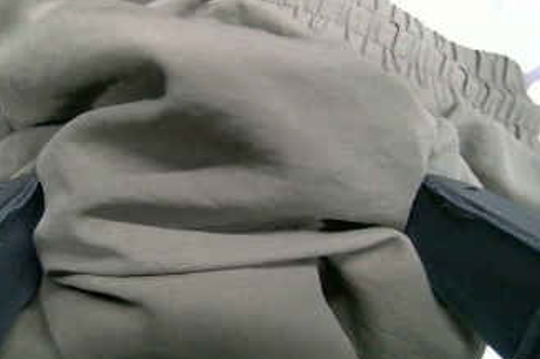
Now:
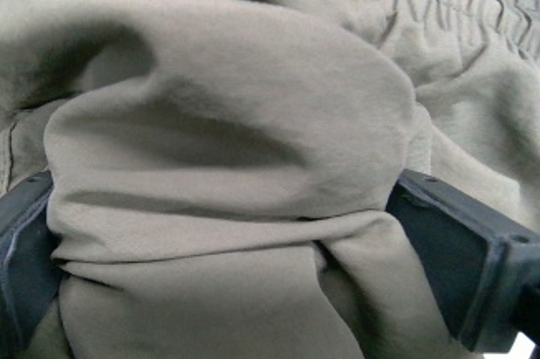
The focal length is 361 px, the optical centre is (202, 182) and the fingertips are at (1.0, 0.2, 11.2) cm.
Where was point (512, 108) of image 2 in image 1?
[480, 156]
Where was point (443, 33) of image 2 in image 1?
[422, 90]
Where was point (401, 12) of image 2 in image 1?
[390, 69]
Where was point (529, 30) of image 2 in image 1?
[488, 96]
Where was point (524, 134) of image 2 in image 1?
[492, 178]
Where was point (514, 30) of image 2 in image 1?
[476, 95]
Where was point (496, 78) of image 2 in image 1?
[466, 130]
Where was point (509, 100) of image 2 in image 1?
[477, 148]
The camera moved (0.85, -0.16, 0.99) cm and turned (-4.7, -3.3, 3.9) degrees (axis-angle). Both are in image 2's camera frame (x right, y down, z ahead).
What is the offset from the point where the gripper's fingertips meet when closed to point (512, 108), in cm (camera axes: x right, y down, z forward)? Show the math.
In image 1: (480, 156)
Lens distortion: small
Without the rotation = (480, 156) rotated by (4.7, 3.3, -3.9) degrees = (515, 103)
Disparity in y = 103 − 108 = -5 px, too small to triangulate
Estimated depth ≈ 11.9 cm
Right of the camera ≈ 10.4 cm
Down from the camera ≈ -2.5 cm
Offset = (right, down, depth) − fingertips = (10.4, -2.5, 11.9) − (1.0, 0.2, 11.2) = (9.4, -2.7, 0.7) cm
Between the fingers? no
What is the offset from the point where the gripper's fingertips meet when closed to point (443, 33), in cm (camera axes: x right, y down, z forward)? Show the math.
In image 1: (422, 90)
Lens distortion: small
Without the rotation = (422, 90) rotated by (4.7, 3.3, -3.9) degrees = (450, 37)
Disparity in x = 450 − 443 = 7 px, too small to triangulate
Estimated depth ≈ 11.9 cm
Right of the camera = (x − centre x) × depth ÷ focal length = (443 − 202) × 11.9 ÷ 361 = 7.9 cm
Down from the camera = (y − centre y) × depth ÷ focal length = (33 − 182) × 11.9 ÷ 361 = -4.9 cm
Offset = (right, down, depth) − fingertips = (7.9, -4.9, 11.9) − (1.0, 0.2, 11.2) = (6.9, -5.1, 0.7) cm
Between the fingers? no
